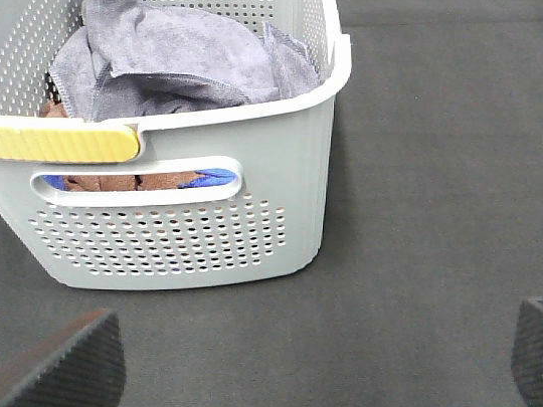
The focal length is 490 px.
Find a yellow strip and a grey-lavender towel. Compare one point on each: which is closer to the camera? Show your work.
Yellow strip: at (66, 142), depth ~ 25.9 cm
Grey-lavender towel: at (167, 55), depth ~ 51.1 cm
Comparison: 25.9 < 51.1
Closer to the camera: yellow strip
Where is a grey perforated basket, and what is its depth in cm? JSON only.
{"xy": [197, 231], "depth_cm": 34.4}
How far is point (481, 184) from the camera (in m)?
0.496
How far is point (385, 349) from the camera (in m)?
0.383
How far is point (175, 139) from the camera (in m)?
0.270
